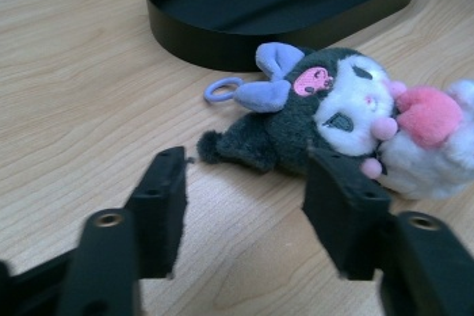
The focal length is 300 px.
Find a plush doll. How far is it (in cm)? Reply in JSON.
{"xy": [442, 151], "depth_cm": 12.4}
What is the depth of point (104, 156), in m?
0.168
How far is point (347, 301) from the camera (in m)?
0.126
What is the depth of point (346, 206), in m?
0.072
